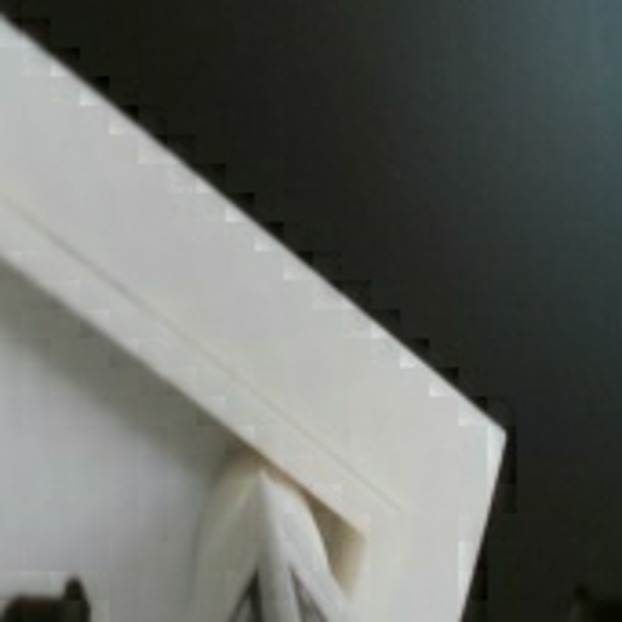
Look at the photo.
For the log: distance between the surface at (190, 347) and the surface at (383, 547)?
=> Roughly 5.3 cm.
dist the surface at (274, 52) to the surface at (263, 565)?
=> Roughly 8.6 cm.
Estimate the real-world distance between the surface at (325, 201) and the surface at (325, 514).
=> Roughly 5.0 cm.
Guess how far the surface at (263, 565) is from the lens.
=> Roughly 10.2 cm.
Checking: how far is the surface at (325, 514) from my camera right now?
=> Roughly 14.3 cm.
